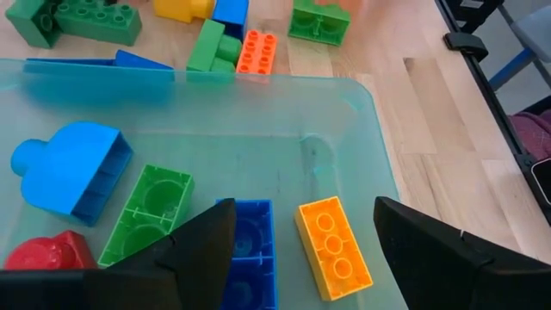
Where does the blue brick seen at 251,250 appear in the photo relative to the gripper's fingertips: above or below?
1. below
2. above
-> 1. below
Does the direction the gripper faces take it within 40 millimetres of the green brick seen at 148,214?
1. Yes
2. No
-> 2. No
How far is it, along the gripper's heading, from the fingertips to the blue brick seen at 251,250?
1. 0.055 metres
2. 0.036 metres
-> 2. 0.036 metres
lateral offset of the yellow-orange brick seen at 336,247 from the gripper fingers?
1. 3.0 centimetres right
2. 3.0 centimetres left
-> 1. 3.0 centimetres right
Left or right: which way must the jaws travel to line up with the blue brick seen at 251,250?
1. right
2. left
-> 2. left
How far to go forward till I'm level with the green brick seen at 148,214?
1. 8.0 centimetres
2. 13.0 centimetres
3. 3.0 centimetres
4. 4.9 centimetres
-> 4. 4.9 centimetres
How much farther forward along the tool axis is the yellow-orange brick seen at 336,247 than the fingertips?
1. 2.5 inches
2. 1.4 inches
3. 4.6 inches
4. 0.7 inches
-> 1. 2.5 inches
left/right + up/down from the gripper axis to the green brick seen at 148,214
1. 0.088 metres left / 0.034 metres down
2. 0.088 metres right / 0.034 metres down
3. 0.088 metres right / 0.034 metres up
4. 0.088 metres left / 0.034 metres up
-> 1. 0.088 metres left / 0.034 metres down
